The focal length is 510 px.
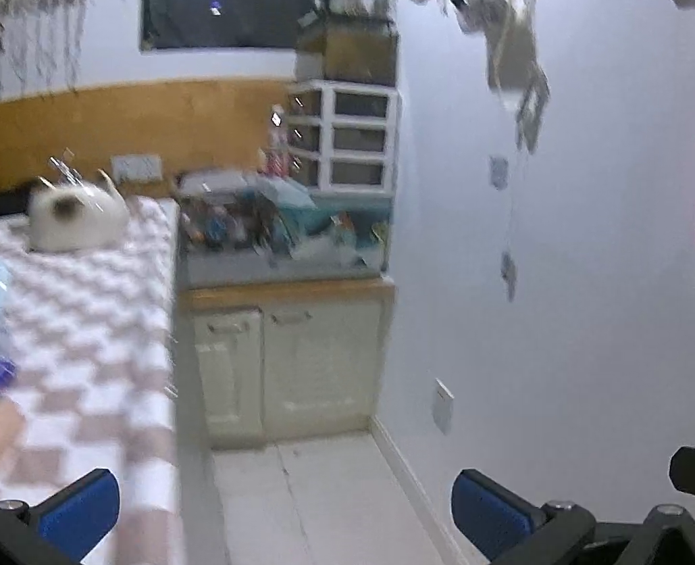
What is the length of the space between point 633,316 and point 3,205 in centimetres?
164.8

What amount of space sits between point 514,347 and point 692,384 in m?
0.401

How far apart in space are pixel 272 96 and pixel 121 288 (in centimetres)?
133.5

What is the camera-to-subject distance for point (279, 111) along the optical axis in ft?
4.737

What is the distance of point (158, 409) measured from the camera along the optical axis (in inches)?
12.30

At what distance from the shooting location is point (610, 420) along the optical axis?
64.6 cm

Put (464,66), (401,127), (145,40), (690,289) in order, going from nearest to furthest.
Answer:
(690,289), (464,66), (401,127), (145,40)

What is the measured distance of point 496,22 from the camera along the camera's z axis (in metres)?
0.794

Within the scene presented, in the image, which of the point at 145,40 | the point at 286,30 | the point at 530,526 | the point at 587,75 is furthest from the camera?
the point at 286,30

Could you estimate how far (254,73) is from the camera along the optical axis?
1.681 metres

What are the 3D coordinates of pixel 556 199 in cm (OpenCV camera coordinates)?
(33.7, -14.2, 76.1)

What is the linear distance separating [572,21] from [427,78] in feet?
1.658

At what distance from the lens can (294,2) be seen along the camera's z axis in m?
1.693

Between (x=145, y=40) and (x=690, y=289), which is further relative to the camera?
(x=145, y=40)

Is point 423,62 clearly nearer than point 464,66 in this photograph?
No

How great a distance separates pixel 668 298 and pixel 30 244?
94.6 centimetres

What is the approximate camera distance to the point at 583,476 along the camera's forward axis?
687 mm

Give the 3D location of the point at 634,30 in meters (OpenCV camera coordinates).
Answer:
(0.398, -0.357, 0.548)

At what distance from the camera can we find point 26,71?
139.0 cm

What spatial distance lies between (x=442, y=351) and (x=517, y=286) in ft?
1.077

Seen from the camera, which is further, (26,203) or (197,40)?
(197,40)

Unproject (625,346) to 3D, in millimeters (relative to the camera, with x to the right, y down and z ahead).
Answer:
(391, 74, 625)

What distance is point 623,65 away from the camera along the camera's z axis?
0.583m
